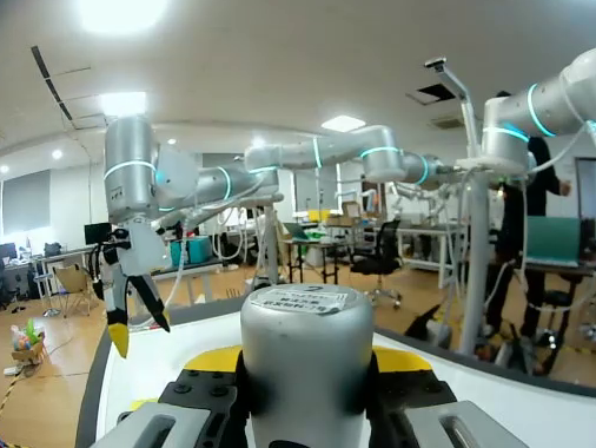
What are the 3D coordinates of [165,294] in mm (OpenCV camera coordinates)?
(-1872, 945, 3048)

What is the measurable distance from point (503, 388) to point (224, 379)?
0.429 metres

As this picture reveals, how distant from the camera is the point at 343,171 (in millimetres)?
5393

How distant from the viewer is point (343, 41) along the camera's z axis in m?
1.885

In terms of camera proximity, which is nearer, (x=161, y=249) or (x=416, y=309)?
(x=161, y=249)

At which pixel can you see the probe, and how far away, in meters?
(306, 337), 0.068 meters

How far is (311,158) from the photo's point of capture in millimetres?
808

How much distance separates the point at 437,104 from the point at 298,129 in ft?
8.225

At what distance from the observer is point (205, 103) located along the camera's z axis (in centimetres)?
298.2

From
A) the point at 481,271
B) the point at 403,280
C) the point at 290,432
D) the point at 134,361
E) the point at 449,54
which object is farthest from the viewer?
the point at 403,280

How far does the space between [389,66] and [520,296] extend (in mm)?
2784

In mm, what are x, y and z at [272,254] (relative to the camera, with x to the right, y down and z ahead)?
(-257, 302, 2501)

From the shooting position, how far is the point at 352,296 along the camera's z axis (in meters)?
0.086

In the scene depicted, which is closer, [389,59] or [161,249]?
[161,249]

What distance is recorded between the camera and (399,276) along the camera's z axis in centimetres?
340.3

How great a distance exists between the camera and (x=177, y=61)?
6.205ft

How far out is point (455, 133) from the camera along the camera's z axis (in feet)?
12.870

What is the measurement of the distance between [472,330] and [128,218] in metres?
1.293
